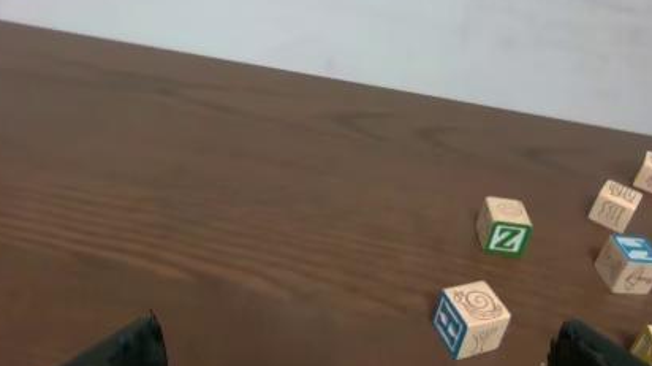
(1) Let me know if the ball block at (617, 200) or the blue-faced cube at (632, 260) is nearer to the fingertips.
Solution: the blue-faced cube
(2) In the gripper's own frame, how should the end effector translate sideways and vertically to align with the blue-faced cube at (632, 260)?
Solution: right by 186 mm, down by 141 mm
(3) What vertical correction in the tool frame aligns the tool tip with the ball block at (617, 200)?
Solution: down by 140 mm
